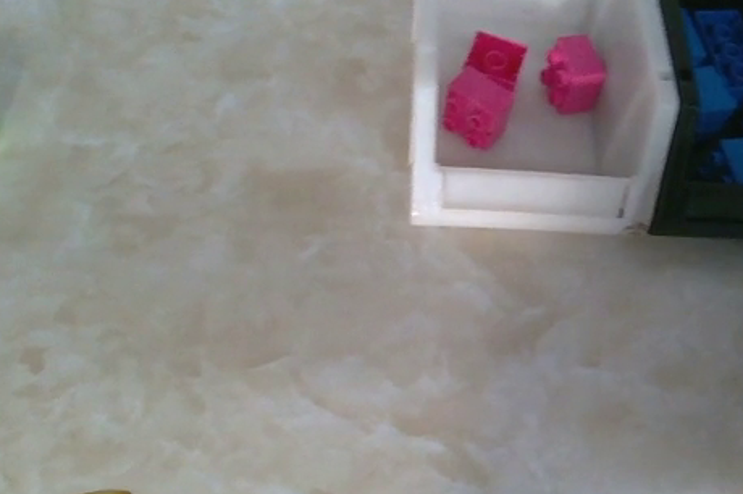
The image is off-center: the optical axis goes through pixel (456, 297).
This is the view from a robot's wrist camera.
Query: Can you work out the 3D position of the pink toy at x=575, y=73 relative to the camera? Please use x right, y down, z forward and give the numbers in inches.
Result: (2.6, -4.9, 14.0)
